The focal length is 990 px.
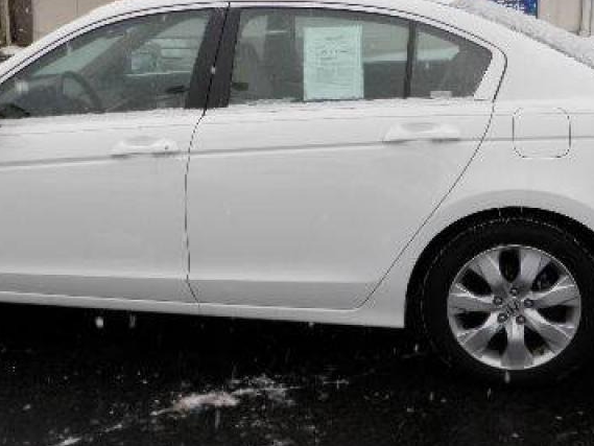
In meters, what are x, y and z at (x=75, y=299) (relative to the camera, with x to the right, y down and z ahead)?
(-0.93, 0.32, 4.14)

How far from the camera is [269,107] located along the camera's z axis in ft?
12.7

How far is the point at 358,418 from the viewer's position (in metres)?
3.63

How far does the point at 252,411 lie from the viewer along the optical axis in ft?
12.1

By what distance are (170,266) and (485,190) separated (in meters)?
1.27

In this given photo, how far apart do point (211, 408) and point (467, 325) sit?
1.03 meters

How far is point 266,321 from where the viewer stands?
4.73 meters

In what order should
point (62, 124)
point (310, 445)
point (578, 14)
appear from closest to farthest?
point (310, 445), point (62, 124), point (578, 14)

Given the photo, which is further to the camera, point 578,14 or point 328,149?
point 578,14

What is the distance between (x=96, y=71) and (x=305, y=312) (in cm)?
133

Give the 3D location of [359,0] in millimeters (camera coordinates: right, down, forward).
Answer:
(249, -884, 3912)

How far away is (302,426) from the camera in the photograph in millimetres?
3563

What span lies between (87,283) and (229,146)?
33.6 inches

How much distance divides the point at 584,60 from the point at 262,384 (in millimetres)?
1783

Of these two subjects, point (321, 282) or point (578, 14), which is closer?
point (321, 282)

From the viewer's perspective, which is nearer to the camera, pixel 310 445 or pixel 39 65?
pixel 310 445

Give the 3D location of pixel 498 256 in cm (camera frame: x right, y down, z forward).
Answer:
(75, 12, 376)

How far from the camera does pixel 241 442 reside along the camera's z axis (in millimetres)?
3440

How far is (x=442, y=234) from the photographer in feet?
12.5

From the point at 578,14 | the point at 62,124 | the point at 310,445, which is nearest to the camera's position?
the point at 310,445

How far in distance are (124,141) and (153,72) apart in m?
0.35

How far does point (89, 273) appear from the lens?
406 cm

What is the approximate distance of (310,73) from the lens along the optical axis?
389 centimetres
